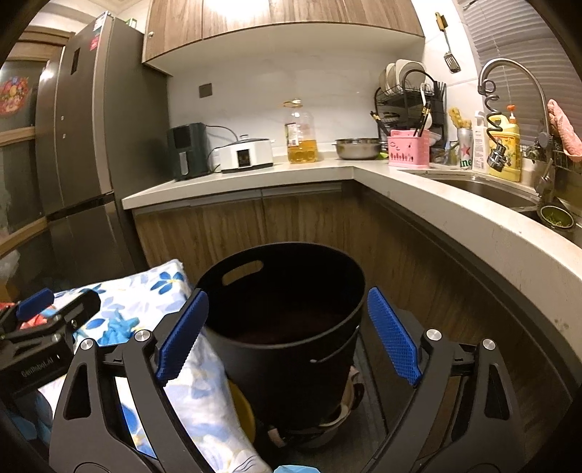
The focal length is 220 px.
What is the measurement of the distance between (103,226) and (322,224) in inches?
36.38

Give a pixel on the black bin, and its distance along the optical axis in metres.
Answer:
(287, 327), 0.401 metres

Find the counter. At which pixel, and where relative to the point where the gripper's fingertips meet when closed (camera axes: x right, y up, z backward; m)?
(429, 203), offset (0.214, 0.079, -0.156)

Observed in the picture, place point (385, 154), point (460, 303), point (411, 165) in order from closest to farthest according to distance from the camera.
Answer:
point (460, 303)
point (411, 165)
point (385, 154)

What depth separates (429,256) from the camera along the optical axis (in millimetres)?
343

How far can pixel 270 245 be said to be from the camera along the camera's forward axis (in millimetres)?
374

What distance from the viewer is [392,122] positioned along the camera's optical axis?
3.443 feet

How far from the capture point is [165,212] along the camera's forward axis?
81.6 centimetres

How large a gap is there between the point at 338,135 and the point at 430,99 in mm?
605

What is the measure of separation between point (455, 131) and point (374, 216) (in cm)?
67.5

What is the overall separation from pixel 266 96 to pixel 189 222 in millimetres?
868

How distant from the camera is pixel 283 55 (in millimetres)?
1038

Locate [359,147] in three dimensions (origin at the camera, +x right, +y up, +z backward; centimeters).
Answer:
(35.8, 41.9, -100.9)

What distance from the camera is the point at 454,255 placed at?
266 mm

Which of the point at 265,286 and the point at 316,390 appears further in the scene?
the point at 265,286

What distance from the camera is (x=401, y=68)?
0.724 metres

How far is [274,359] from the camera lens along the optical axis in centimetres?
17.6

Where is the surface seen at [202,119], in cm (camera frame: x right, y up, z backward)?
(-52.7, 69.3, -117.1)

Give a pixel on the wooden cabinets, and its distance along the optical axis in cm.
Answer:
(232, 229), 83.8 cm

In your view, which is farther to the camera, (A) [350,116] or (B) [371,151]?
(A) [350,116]
